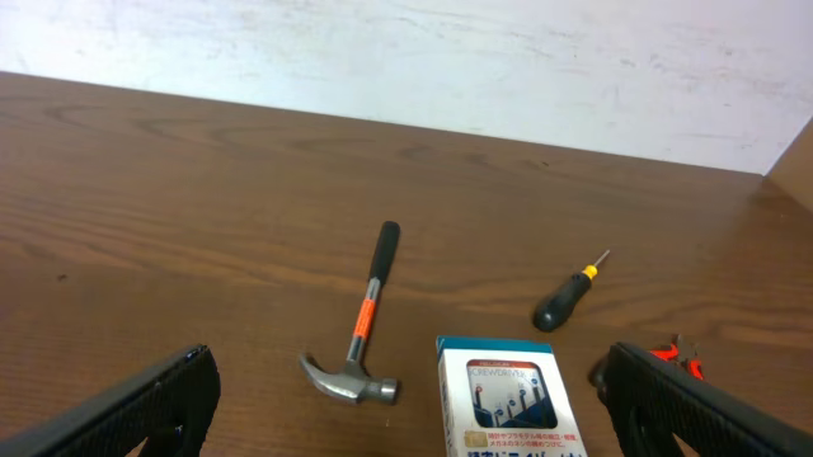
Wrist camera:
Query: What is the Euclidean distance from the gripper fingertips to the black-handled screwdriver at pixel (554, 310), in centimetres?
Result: 25.3cm
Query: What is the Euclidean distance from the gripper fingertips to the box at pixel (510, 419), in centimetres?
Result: 17.3cm
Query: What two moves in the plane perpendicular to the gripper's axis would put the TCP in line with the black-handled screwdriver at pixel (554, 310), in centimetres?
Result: 11.6cm right / 11.9cm down
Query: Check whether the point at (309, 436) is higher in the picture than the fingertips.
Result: no
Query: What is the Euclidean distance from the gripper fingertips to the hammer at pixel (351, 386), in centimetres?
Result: 17.4cm
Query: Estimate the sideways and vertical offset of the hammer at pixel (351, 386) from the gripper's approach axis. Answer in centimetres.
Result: 3.2cm left / 12.4cm down
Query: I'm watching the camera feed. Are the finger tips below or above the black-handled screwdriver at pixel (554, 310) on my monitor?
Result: below
